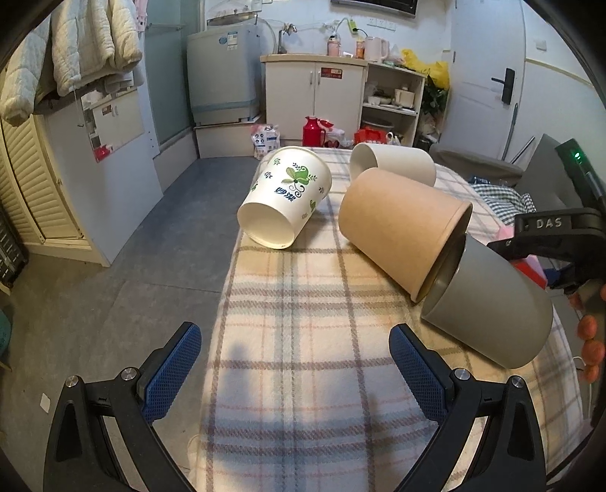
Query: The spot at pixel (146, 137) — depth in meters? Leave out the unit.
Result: 0.982
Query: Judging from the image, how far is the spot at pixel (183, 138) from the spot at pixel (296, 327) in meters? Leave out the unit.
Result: 1.762
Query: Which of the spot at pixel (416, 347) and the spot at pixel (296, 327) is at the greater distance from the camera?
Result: spot at pixel (296, 327)
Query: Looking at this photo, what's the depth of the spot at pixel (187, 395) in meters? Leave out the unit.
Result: 0.533
